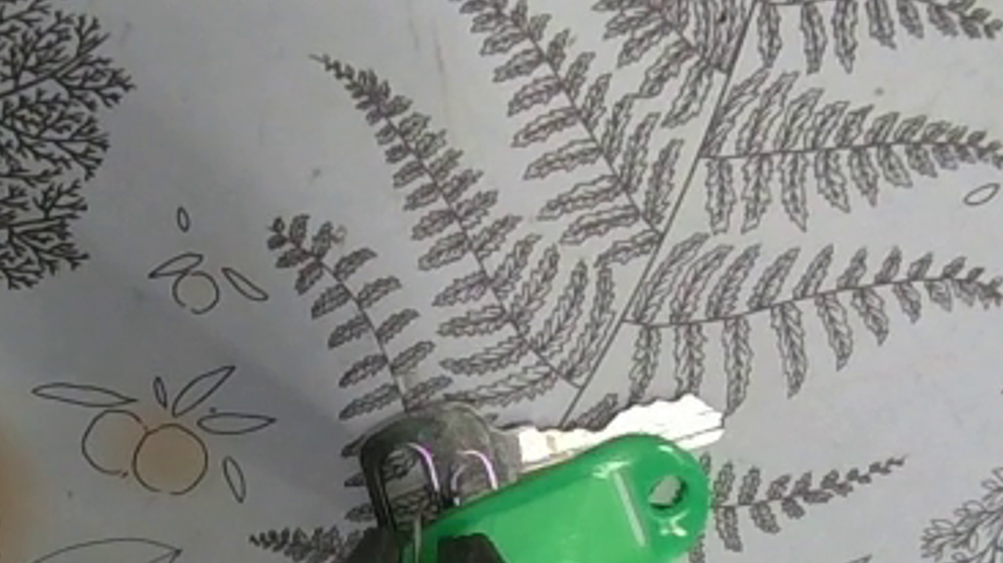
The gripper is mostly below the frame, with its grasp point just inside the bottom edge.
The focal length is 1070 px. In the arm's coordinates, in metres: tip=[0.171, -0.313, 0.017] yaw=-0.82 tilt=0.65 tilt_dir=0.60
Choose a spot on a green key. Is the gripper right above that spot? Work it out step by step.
Green key: at (575, 520)
Spot straight below the gripper: (409, 548)
Error right in the picture ~ 0.025 m
Error up in the picture ~ 0.004 m
Picture right, in the arm's axes = (cos(yaw), sin(yaw)) = (cos(-0.82), sin(-0.82)) = (0.682, -0.731)
Picture up, in the arm's axes = (-sin(yaw), cos(yaw)) = (0.731, 0.682)
Move = error right * picture right + error up * picture up = 0.025 * (0.682, -0.731) + 0.004 * (0.731, 0.682) = (0.020, -0.016) m
Goal = tip + move = (0.171, -0.313) + (0.020, -0.016) = (0.191, -0.329) m
Length of the move = sqrt(0.020**2 + (-0.016)**2) = 0.026 m
Lined up (within 0.02 m)? 0.026 >= 0.02, so no
